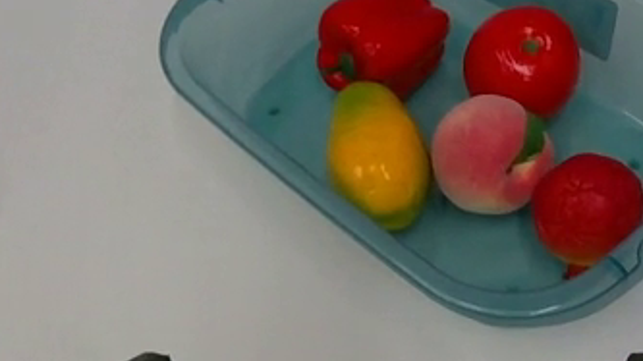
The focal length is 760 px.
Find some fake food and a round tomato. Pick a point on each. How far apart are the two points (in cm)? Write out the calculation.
Fake food: pixel (489, 155), depth ≈ 44.4 cm
Round tomato: pixel (522, 59), depth ≈ 48.3 cm
Gap across the image ≈ 7.2 cm
Depth gap = 48.3 - 44.4 = 3.9 cm
Total distance = √(gap across the image² + depth gap²) = √(7.2² + 3.9²) = 8.2 cm
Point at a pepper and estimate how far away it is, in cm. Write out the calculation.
Pixel: (383, 35)
Edge pixels: (335, 0), (422, 82)
Span in pixels = √((422 - 335)² + (82 - 0)²) = 120 px
Real span ≈ 8.3 cm
Distance = focal length · real span / span in pixels = 760 · 8.3 / 120 = 52.6 cm
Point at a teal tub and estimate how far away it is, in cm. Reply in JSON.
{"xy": [213, 64], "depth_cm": 54.0}
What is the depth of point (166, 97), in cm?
59.5
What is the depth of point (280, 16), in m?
0.579
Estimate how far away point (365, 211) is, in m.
0.470
